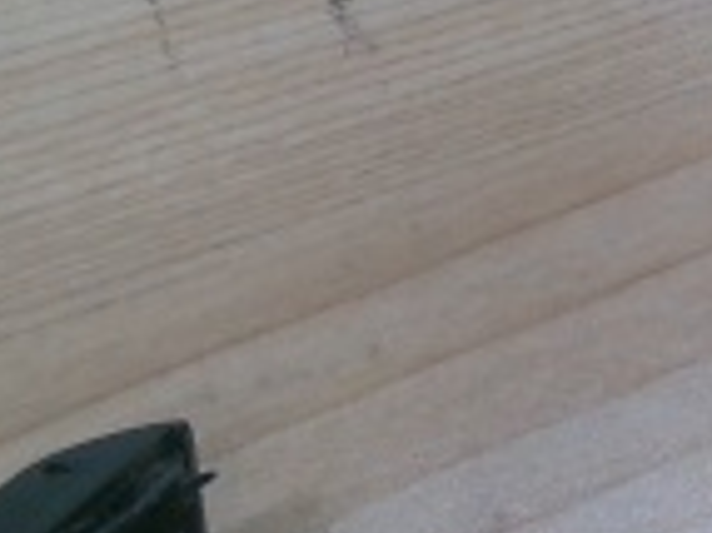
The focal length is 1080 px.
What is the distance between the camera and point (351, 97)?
0.132 m

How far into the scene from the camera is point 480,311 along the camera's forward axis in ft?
0.370

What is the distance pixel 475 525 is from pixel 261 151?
0.171ft

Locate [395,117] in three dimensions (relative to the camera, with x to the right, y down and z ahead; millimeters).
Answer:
(5, -17, 129)

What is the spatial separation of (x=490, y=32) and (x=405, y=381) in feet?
0.155

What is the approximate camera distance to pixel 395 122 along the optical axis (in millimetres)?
129

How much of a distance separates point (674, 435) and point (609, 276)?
2.0 cm

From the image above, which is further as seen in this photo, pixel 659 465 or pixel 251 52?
pixel 251 52

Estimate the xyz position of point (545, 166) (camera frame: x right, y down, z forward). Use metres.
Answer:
(0.021, -0.011, 0.121)

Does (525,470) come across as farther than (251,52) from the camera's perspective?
No

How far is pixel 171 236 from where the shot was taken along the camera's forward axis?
12.6 centimetres

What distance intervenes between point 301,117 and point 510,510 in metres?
0.055

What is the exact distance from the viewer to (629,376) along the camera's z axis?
10.5cm

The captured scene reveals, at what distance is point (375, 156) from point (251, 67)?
21 millimetres

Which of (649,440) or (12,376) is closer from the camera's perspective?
(649,440)

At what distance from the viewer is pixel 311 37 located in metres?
0.139

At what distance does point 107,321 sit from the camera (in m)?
0.122

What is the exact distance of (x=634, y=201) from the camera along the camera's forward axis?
0.381 ft

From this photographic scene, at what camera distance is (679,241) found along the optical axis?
4.41 inches

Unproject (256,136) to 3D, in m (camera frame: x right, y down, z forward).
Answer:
(-0.010, -0.014, 0.132)

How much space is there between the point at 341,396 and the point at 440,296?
15mm
